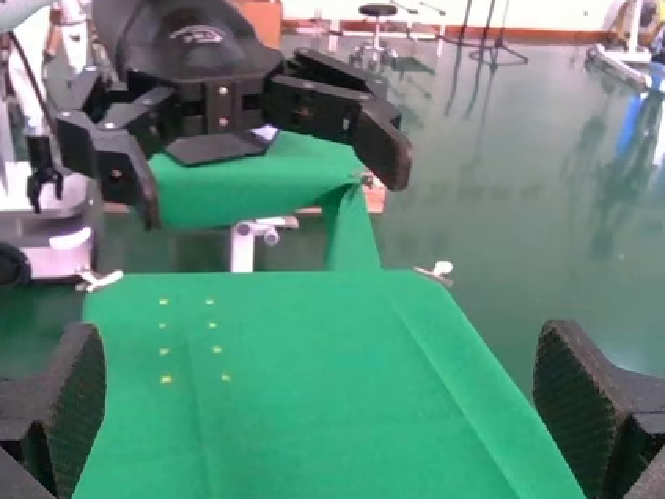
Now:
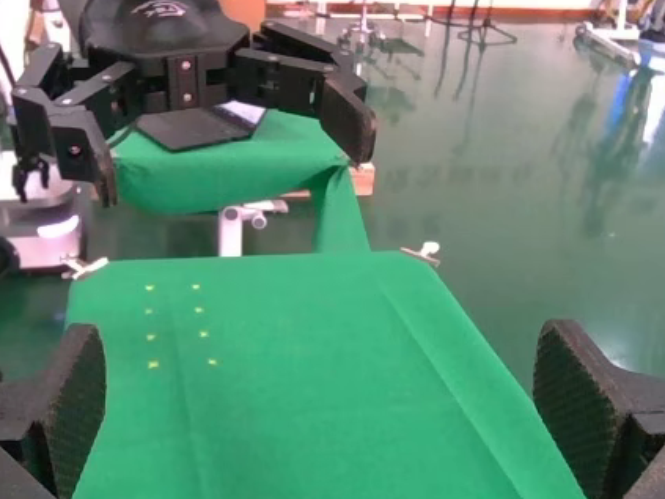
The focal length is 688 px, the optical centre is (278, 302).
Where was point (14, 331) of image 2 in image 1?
[25, 340]
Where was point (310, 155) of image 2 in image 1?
[325, 173]
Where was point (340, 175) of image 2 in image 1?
[353, 193]
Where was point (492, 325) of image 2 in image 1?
[501, 344]
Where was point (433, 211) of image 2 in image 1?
[441, 229]
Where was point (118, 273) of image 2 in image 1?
[132, 286]
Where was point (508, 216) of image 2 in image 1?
[518, 236]
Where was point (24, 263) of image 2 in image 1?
[35, 273]
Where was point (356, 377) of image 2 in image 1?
[367, 395]
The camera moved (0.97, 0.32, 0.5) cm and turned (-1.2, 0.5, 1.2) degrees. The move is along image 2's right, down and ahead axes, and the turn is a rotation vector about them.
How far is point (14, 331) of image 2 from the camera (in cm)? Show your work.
Match in image 1: (25, 340)
Lens distortion: small
With the camera's turn undone = (25, 340) rotated by (1.2, -0.5, -1.2) degrees = (19, 331)
Disparity in x = 19 - 14 = 5 px, too small to triangulate
Depth by eye ≈ 177.3 cm
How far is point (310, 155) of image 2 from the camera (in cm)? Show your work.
Match in image 1: (325, 173)
Lens distortion: small
With the camera's turn undone = (325, 173) rotated by (1.2, -0.5, -1.2) degrees = (316, 157)
Disparity in x = 316 - 310 = 6 px, too small to triangulate
Depth by eye ≈ 144.6 cm
